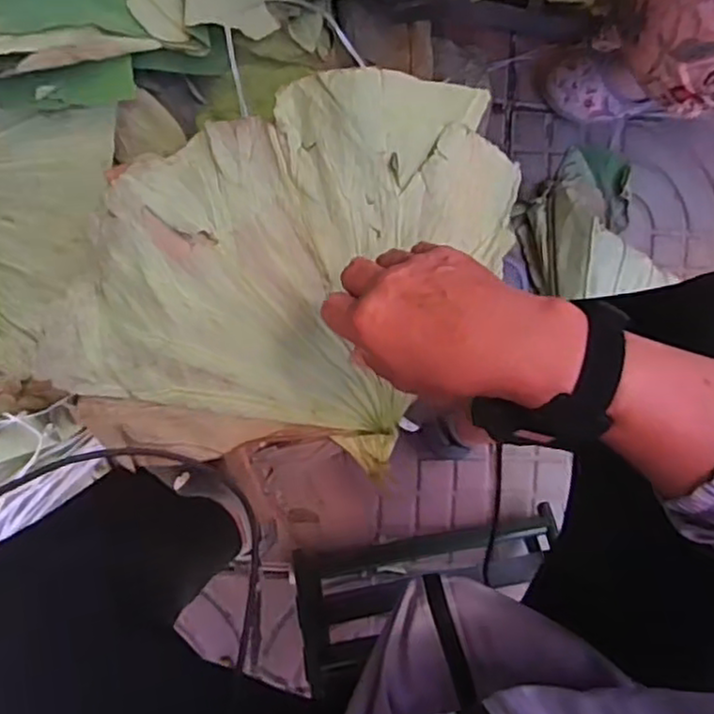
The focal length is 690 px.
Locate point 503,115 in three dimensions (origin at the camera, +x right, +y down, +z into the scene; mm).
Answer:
(196, -326, 932)

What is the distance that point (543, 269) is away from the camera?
909mm

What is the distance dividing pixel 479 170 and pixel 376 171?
0.10 metres

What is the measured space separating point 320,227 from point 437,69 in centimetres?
41.8

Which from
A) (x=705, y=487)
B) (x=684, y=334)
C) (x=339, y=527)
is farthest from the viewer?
(x=339, y=527)

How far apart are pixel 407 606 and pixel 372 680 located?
6.1 cm

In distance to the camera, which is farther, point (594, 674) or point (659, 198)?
point (659, 198)

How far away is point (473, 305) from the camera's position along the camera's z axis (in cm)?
39.8

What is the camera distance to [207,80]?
2.443ft

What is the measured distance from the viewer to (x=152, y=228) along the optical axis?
55.6 centimetres

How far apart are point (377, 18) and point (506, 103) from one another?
0.21 m

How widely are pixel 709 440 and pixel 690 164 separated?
73.6cm

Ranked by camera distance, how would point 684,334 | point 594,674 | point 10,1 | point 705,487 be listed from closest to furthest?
point 705,487
point 594,674
point 684,334
point 10,1

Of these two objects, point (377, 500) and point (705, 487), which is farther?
point (377, 500)

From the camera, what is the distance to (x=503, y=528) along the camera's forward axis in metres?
0.96

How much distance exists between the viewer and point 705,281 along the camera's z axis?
0.52 meters

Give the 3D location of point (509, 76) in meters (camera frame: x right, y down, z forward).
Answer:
(0.208, -0.384, 0.946)

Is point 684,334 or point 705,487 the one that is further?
point 684,334

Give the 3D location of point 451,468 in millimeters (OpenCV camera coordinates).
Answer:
(127, 151, 942)

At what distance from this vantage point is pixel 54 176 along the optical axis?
28.74 inches

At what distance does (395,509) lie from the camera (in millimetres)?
914

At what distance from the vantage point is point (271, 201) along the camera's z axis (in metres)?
0.59

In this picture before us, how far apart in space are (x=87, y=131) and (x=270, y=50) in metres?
0.21
